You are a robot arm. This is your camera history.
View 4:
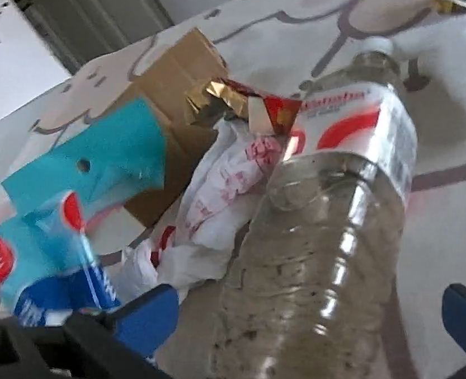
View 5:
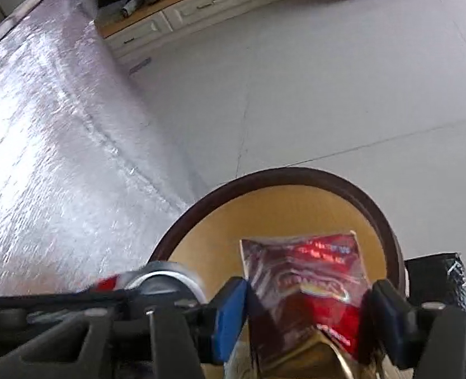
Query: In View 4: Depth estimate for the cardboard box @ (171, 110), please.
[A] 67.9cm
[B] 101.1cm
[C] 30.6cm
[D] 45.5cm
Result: C
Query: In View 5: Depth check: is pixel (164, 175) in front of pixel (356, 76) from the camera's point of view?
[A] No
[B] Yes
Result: B
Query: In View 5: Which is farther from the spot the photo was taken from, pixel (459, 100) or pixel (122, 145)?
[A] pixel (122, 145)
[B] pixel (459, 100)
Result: B
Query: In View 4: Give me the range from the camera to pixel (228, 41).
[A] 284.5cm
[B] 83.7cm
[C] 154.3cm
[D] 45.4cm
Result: D
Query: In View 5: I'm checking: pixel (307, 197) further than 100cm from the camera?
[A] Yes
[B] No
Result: B
